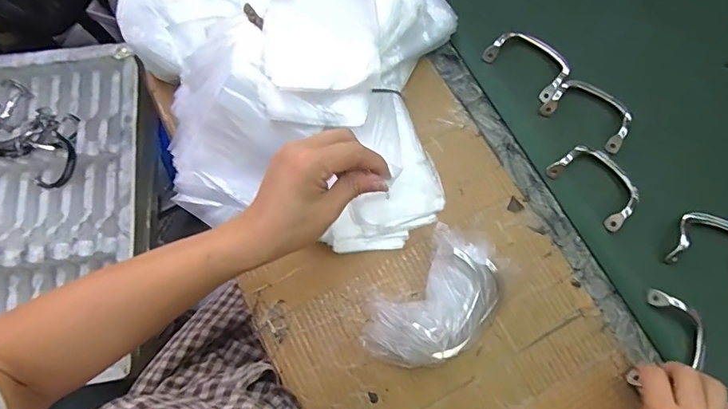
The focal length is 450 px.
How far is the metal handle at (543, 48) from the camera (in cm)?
54.2
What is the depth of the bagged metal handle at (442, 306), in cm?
43.8
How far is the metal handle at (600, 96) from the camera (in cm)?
52.6
